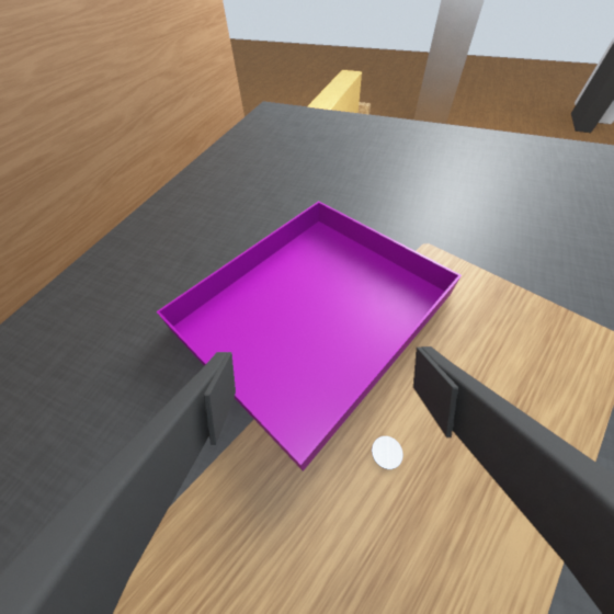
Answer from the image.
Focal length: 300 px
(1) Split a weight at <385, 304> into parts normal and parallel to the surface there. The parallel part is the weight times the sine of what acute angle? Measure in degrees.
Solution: 0°
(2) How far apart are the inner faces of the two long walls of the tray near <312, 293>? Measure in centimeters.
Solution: 20 centimetres
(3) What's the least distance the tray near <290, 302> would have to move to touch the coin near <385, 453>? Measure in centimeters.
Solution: 3 centimetres
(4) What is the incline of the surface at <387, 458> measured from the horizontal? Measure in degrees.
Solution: 0°
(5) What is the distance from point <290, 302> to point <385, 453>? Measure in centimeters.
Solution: 18 centimetres
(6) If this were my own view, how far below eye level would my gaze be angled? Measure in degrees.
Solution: 54°
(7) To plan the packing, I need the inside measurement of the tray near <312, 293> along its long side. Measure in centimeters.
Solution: 24 centimetres
